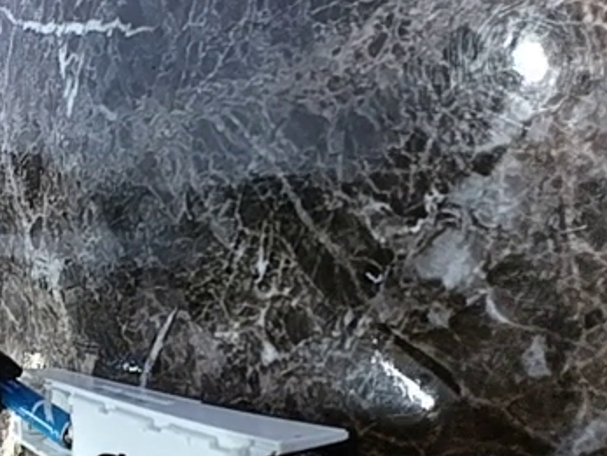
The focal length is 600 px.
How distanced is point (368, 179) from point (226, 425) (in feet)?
0.189

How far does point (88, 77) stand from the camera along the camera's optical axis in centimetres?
23.0

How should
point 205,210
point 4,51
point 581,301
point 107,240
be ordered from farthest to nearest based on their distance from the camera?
point 4,51 → point 107,240 → point 205,210 → point 581,301

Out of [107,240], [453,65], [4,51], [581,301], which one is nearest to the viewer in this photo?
[581,301]

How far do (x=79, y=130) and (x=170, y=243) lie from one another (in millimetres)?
90

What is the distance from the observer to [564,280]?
0.090 metres

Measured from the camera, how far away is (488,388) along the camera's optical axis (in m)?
0.098

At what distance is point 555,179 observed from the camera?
0.093 meters

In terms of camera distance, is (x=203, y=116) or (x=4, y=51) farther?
(x=4, y=51)

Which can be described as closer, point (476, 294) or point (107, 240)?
point (476, 294)

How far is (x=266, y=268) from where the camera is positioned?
141 mm

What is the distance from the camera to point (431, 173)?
0.111m

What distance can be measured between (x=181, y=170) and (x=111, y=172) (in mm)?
46

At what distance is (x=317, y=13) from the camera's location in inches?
5.33

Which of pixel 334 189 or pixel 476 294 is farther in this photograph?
pixel 334 189

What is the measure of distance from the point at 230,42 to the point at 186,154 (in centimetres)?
3.5

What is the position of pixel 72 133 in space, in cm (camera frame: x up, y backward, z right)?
(3.9, -23.6, -9.6)

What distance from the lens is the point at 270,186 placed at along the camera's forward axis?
0.143 metres

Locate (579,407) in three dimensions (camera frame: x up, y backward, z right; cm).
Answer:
(-2.8, -8.6, 4.4)

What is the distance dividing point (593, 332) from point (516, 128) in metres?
0.036

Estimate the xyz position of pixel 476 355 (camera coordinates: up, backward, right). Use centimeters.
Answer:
(-2.2, -10.1, 3.0)

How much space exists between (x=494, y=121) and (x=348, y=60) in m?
0.039

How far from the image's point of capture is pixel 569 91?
3.58 inches
